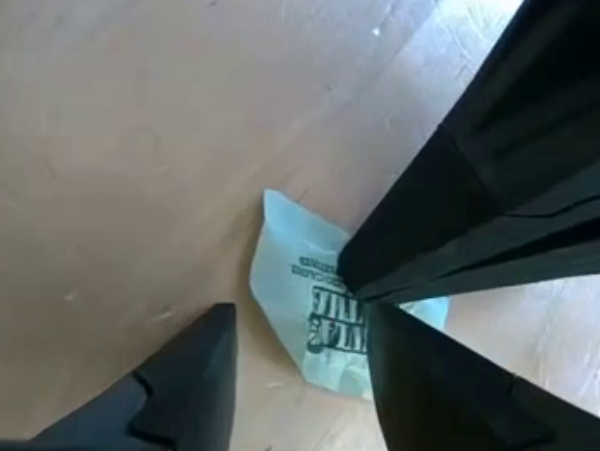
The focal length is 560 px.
What is the distance between the camera and the pale green packet (cm)?

12.7 centimetres

how long is the pale green packet
[cm]

4.5 centimetres

